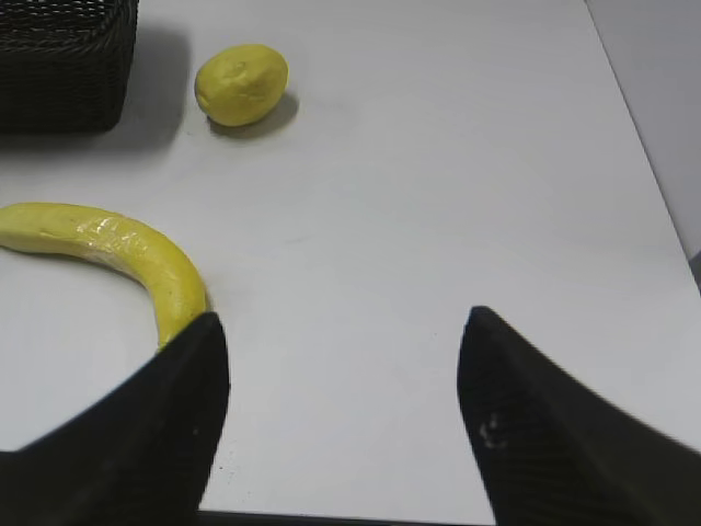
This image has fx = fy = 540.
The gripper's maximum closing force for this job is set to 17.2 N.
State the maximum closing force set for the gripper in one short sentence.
The maximum closing force is 17.2 N.
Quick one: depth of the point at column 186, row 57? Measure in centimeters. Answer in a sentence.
The camera is 57.7 centimeters from the point at column 186, row 57.
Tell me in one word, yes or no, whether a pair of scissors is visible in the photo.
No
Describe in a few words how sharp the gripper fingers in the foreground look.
Blurry and out of focus
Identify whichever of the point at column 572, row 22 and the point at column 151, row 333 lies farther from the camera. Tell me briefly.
The point at column 572, row 22 is the farther one.
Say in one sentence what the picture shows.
A white table holds a yellow banana, a lemon-like yellow fruit and part of a black woven basket, with two dark gripper fingers in the foreground.
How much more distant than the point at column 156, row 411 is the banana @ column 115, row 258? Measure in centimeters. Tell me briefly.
29.7 centimeters, approximately.
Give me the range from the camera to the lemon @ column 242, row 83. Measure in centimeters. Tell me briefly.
The lemon @ column 242, row 83 sits about 46.8 centimeters away.
